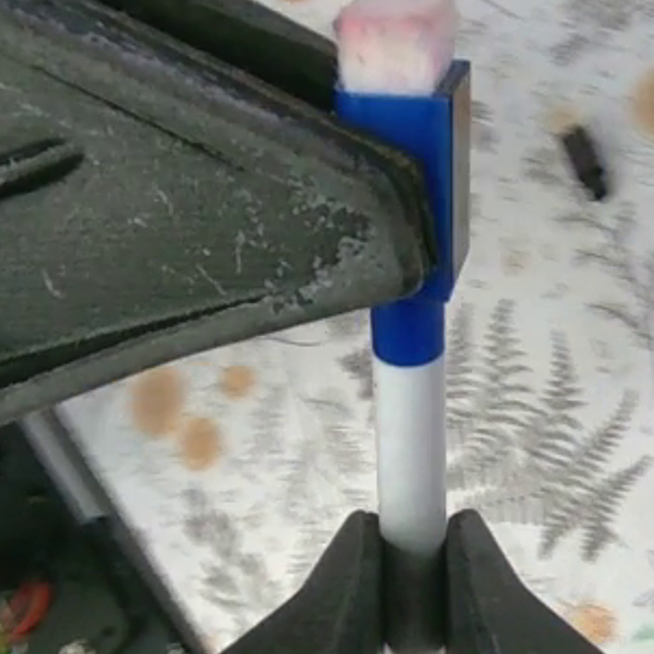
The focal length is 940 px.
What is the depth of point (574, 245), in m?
0.405
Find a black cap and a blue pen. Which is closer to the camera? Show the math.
Black cap: at (583, 161), depth: about 39.5 cm
Blue pen: at (412, 449), depth: about 12.3 cm
Depths: 12.3 < 39.5
Closer to the camera: blue pen
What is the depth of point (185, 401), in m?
0.498
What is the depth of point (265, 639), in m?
0.091
